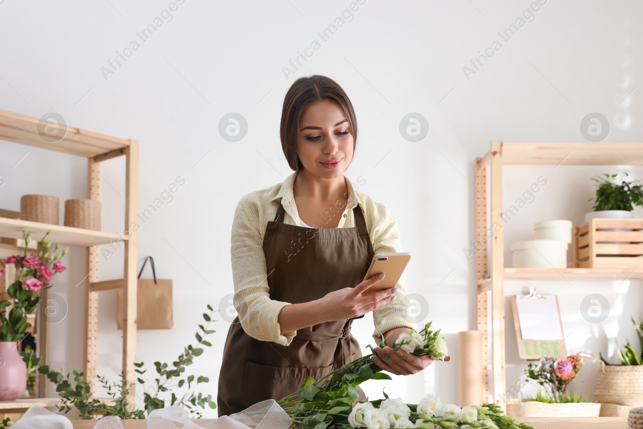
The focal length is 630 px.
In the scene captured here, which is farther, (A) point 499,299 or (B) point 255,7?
(B) point 255,7

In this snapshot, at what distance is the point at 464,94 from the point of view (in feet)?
10.3

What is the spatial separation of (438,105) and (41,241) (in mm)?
1937

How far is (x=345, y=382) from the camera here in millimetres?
1150

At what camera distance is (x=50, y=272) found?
2427mm

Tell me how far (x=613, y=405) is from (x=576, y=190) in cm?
102

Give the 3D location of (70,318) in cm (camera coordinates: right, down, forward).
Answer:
(-113, 47, 285)

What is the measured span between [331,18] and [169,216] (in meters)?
1.28

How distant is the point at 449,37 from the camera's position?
3204 mm

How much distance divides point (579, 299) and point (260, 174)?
5.42ft

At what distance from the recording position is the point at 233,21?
3162 millimetres

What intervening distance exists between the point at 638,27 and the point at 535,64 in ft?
1.87

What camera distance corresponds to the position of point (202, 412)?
2.91 meters

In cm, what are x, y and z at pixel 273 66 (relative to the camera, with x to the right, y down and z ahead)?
(-24, -74, 316)

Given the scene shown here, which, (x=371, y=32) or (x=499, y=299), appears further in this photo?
(x=371, y=32)

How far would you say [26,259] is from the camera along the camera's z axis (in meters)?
2.37

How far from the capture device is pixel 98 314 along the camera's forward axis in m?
2.89

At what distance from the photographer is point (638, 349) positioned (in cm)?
294

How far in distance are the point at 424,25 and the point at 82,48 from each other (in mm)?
1682

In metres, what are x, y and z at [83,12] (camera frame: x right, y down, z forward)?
(-1.13, -0.96, 2.99)
